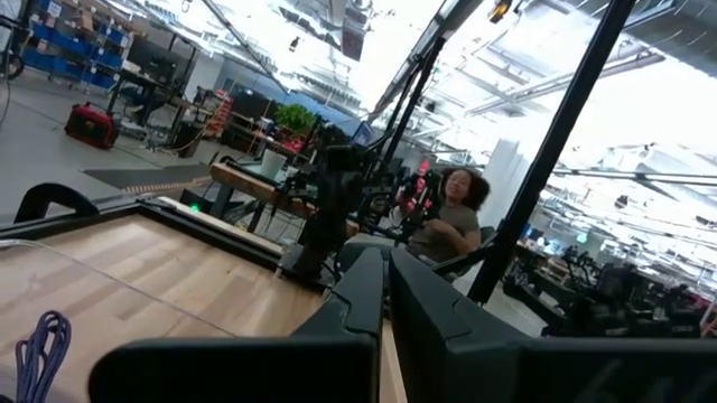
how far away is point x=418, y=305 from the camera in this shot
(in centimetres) 7.1 centimetres
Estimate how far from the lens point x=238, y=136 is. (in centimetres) 516.9 centimetres
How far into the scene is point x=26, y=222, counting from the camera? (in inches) 19.6 inches
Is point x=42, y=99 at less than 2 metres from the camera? nope
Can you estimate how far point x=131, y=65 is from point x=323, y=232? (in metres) 5.276 metres
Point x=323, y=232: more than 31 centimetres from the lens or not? yep
